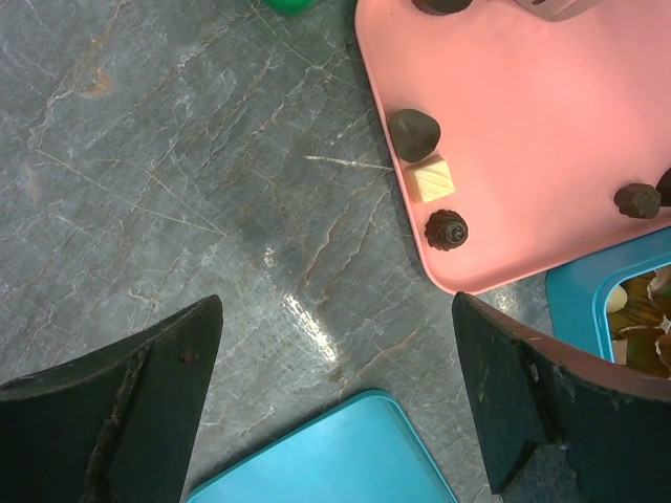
The dark swirl at (446, 231) has a width of 0.028 metres.
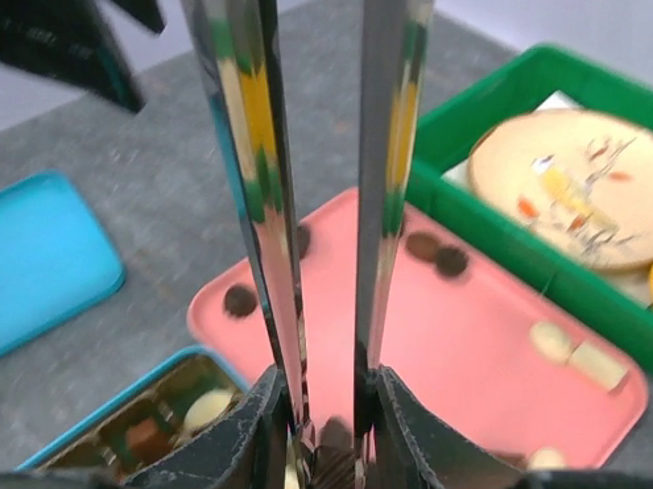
The dark chocolate at (240, 299) has a width of 0.027 metres.
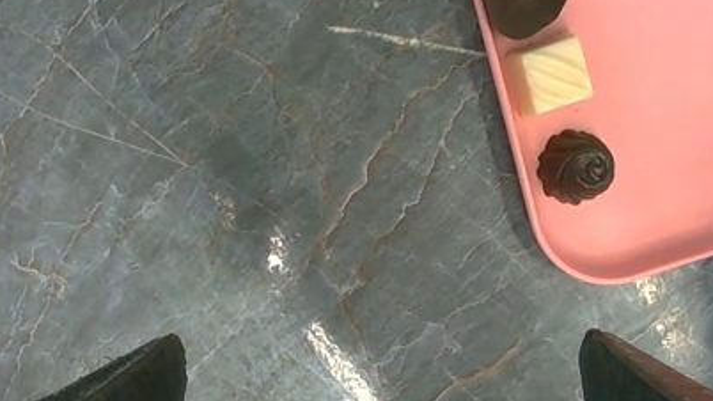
The cream cube has a width of 0.029 metres.
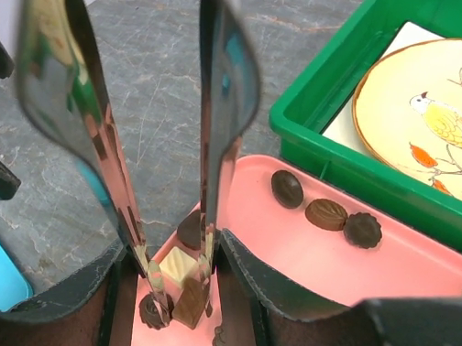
The white square chocolate at (179, 264) has a width of 0.024 metres.
